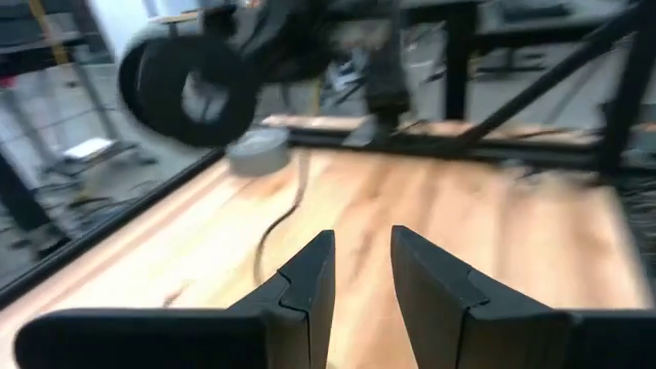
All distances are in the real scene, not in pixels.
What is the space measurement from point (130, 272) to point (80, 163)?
8.212 feet

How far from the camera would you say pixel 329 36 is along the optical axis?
23.4cm

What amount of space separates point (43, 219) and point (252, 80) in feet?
6.54

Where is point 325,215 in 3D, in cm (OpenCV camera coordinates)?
(-0.8, 4.5, 52.7)

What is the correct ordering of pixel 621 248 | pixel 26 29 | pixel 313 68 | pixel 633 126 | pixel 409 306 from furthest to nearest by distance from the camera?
pixel 26 29
pixel 633 126
pixel 621 248
pixel 313 68
pixel 409 306

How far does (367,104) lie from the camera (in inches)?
24.59

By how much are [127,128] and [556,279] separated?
3792 mm

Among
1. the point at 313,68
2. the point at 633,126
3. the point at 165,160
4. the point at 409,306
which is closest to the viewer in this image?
the point at 409,306

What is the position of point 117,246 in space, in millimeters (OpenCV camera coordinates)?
(-343, 95, 530)

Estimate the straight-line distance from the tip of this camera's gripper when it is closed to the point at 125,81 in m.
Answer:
0.15

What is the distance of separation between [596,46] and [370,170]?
373mm

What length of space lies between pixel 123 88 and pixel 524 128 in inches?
27.65

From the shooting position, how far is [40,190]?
2437 mm

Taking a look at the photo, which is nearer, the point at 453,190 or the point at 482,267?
the point at 482,267

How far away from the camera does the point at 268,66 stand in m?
0.23

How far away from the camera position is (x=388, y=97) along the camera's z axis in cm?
60.5

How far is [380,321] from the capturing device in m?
0.35

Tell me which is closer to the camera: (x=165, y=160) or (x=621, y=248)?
(x=621, y=248)

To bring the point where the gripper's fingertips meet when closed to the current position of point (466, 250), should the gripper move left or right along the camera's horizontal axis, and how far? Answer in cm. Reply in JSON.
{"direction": "right", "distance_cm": 16.4}

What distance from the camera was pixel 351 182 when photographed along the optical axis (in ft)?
1.96

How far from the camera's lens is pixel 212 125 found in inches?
7.17

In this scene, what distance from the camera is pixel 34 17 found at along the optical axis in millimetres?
1998

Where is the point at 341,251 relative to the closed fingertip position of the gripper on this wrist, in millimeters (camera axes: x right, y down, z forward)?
(5, 68, 344)

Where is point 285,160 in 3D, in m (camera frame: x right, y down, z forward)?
(-0.093, -0.056, 0.688)

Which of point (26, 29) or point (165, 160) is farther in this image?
point (165, 160)

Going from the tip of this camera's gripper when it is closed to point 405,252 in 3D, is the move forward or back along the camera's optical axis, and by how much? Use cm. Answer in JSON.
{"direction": "back", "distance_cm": 2.0}

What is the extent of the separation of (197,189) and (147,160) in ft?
7.53
